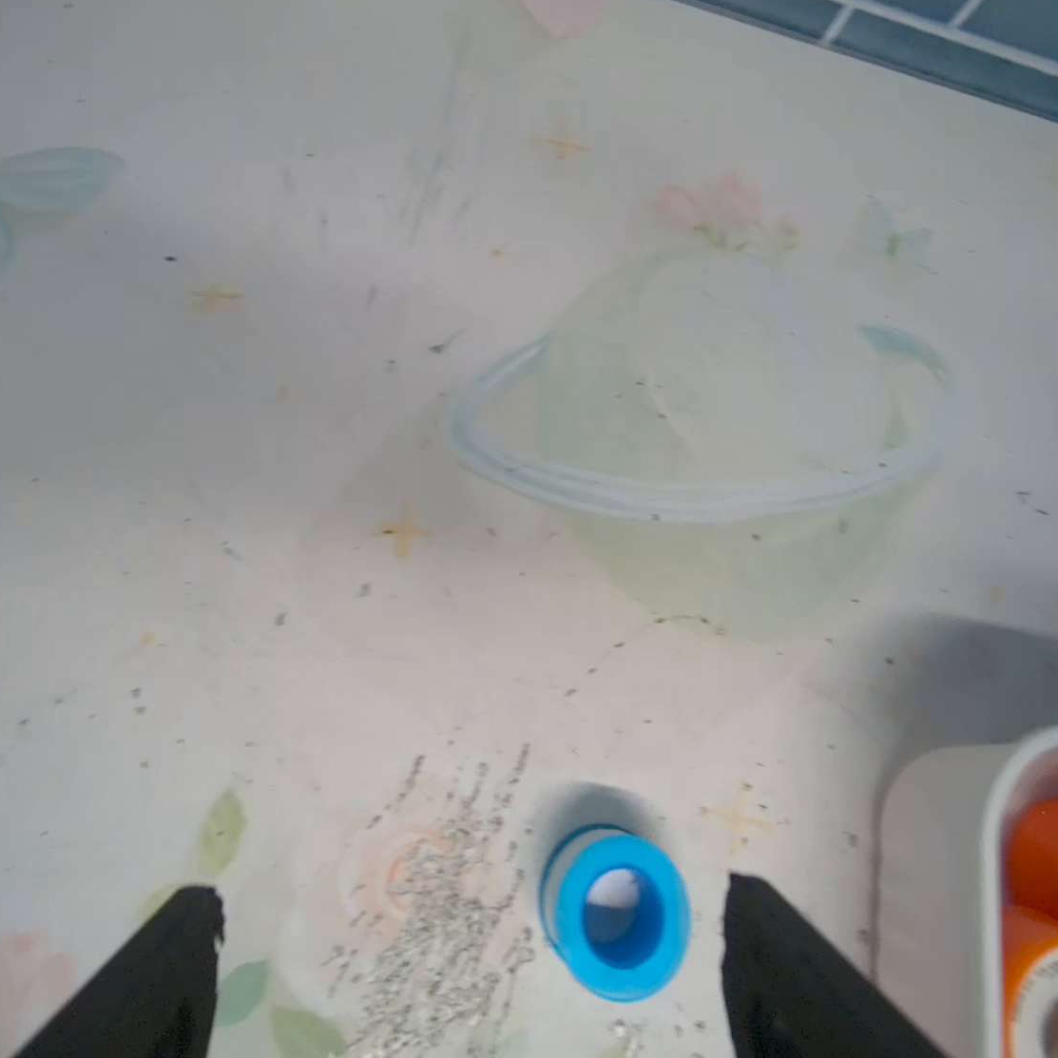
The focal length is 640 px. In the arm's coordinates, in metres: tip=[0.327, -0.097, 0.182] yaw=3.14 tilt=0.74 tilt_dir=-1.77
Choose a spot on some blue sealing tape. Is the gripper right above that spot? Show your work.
Blue sealing tape: pixel (612, 914)
Going straight down, the gripper lands at: (394, 772)
Gap right in the picture ≈ 0.090 m
Gap up in the picture ≈ -0.053 m
Picture right, in the arm's axes = (cos(yaw), sin(yaw)) = (cos(3.14), sin(3.14)) = (-1.000, 0.002)
Picture up, in the arm's axes = (-sin(yaw), cos(yaw)) = (-0.002, -1.000)
Move = gap right × picture right + gap up × picture up = 0.090 × (-1.000, 0.002) + (-0.053) × (-0.002, -1.000) = (-0.090, 0.053) m
Target = tip + move = (0.327, -0.097) + (-0.090, 0.053) = (0.237, -0.044) m
Distance to move = √((-0.090)² + 0.053²) = 0.104 m
Lined up (within 0.02 m)? 0.104 ≥ 0.02, so no
